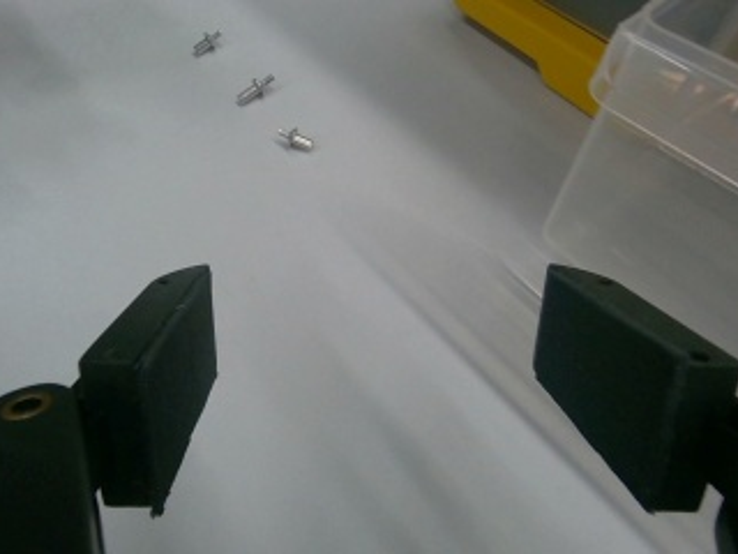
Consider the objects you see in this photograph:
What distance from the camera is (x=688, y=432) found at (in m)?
0.072

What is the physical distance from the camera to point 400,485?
15.6 cm

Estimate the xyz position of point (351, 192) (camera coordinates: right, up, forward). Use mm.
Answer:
(-8, 36, 216)

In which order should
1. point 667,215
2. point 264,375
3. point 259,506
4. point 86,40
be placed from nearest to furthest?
point 259,506 → point 264,375 → point 667,215 → point 86,40

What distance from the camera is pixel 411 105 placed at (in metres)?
0.245

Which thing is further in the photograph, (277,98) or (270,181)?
(277,98)

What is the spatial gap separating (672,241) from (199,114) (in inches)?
8.48

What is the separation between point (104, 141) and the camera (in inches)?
8.97

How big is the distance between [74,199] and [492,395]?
0.189m

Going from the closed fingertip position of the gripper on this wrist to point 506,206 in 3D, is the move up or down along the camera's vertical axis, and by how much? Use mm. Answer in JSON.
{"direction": "up", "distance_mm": 36}

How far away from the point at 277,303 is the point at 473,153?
0.113 m

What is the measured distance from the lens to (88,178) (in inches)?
8.50

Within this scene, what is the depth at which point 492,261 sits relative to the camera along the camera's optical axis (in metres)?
0.200

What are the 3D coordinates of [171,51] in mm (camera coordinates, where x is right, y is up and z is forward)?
(-108, 122, 264)

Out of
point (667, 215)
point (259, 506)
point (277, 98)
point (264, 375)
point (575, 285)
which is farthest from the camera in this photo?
point (277, 98)

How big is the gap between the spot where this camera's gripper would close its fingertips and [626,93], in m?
0.073

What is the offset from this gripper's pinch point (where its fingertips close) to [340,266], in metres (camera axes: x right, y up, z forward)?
(-0.011, 0.010, 0.084)

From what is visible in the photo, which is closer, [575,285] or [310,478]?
[575,285]

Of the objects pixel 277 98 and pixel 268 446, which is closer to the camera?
pixel 268 446

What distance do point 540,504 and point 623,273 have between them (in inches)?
3.71

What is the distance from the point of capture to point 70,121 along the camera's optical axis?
234mm

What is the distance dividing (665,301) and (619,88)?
108 mm

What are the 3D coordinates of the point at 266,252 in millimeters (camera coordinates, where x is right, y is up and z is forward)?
(-41, 10, 199)

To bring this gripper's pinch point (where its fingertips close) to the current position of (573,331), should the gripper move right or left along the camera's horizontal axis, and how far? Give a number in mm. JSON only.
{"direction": "right", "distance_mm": 36}

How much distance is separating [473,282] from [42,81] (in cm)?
24.2

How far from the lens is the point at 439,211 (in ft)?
0.696

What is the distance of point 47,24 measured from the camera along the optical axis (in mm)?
275
